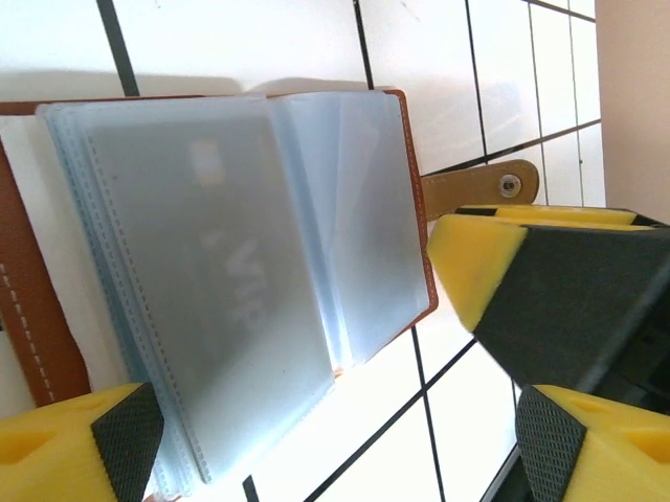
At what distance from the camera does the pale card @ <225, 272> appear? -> 11 centimeters
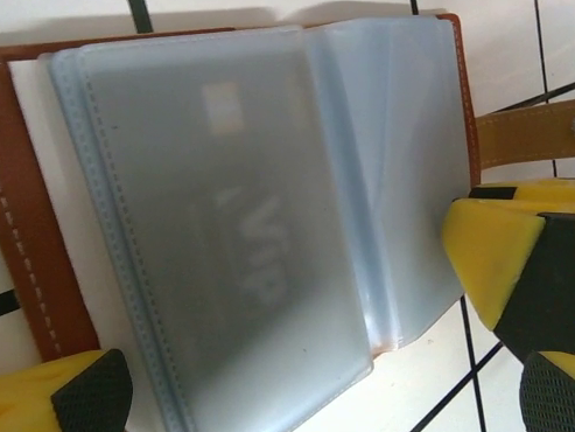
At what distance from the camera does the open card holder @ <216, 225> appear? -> 10 centimeters
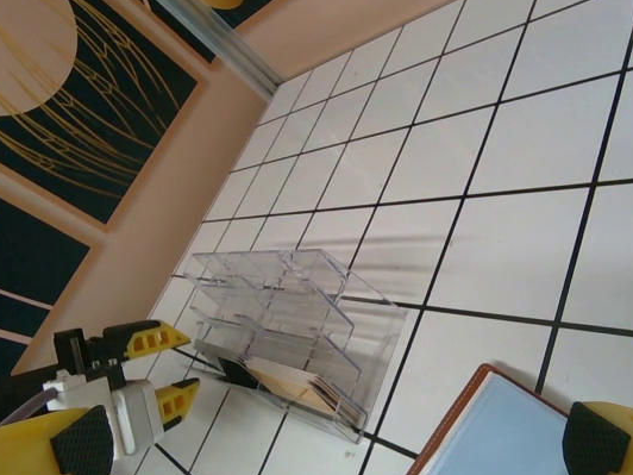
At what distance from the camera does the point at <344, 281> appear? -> 42 centimeters
